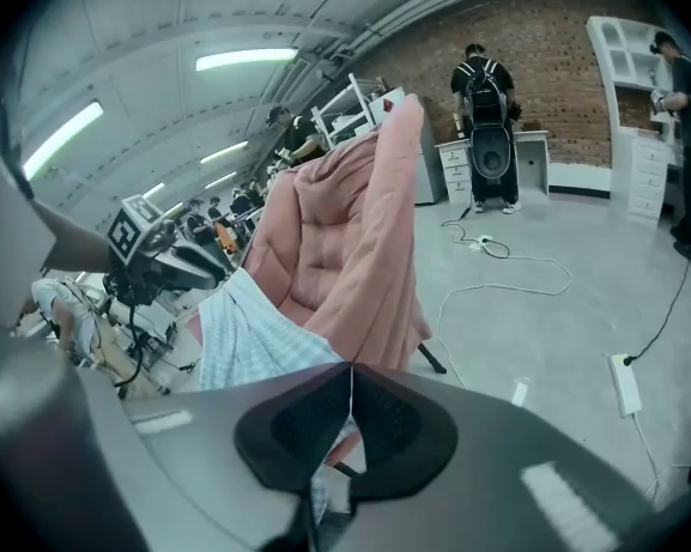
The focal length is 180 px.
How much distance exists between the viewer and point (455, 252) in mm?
1194

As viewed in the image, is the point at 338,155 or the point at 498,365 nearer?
the point at 338,155

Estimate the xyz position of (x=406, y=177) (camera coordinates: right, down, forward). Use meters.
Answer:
(0.087, -0.142, 0.233)

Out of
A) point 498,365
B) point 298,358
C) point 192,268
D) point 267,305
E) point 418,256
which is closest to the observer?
point 298,358

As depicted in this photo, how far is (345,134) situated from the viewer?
2533mm

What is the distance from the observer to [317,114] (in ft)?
7.64

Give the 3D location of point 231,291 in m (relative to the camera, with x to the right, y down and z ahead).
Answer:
(-0.376, 0.052, 0.544)

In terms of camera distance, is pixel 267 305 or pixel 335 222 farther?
pixel 335 222

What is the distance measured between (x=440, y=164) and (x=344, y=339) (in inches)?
110.08

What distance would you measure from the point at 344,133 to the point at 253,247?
2.90 m

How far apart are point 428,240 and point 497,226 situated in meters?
0.63

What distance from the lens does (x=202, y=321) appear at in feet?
1.47

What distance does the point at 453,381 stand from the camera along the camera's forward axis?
0.57 m

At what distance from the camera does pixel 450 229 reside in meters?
1.49

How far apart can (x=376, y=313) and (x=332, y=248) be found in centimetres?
36.5

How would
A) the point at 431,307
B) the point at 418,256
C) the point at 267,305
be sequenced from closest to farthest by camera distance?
the point at 267,305
the point at 431,307
the point at 418,256

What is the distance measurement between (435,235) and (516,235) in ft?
2.25

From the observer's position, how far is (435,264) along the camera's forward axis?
3.909 feet

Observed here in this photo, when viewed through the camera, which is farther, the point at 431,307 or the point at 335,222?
the point at 431,307

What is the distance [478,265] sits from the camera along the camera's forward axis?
0.99 m

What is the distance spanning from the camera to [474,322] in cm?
72.4

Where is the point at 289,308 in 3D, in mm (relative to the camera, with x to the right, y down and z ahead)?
(-202, 116, 629)

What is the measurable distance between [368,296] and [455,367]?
0.67 m
